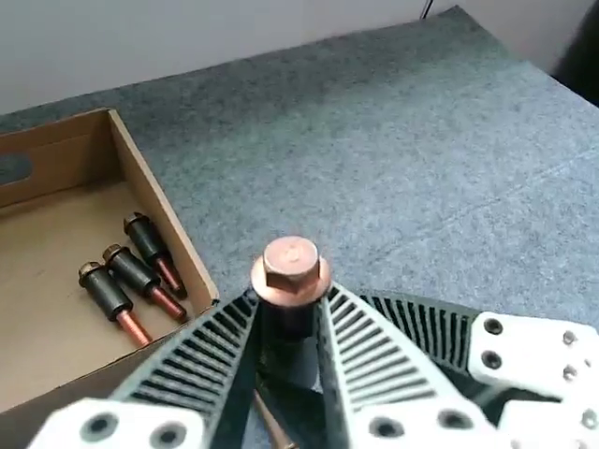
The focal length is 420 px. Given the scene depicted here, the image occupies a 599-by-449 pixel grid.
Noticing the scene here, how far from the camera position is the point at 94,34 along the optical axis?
1.307 feet

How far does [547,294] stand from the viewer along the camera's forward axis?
0.35 meters

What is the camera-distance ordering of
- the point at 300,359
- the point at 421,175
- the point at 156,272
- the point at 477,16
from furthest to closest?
the point at 477,16
the point at 421,175
the point at 156,272
the point at 300,359

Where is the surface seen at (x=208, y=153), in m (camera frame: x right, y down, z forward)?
(-0.072, -0.056, 0.360)

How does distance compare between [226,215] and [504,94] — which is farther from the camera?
[504,94]

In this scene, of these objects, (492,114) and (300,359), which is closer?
(300,359)

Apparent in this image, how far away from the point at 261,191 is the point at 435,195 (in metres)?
0.17

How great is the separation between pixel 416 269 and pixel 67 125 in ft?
0.95

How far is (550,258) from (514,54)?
1.068ft

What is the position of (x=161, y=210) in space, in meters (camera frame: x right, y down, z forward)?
(-0.084, -0.006, 0.270)

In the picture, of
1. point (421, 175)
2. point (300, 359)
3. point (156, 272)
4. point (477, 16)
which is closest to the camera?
point (300, 359)

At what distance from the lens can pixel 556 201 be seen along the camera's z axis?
0.42 m

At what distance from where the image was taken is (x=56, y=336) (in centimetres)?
28.1

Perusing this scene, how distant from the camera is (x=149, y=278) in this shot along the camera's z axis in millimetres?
292

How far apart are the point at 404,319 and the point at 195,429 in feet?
0.26

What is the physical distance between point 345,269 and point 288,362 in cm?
20.9

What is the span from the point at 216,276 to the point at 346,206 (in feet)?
0.43

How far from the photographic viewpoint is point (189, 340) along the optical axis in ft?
0.31

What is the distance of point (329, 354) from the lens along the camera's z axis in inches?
3.56

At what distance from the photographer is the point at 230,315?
10.8cm

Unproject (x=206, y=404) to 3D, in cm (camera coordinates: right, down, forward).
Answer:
(-1.6, 3.4, 7.9)

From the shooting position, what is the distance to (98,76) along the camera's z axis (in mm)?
430

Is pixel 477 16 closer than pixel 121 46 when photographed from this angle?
No
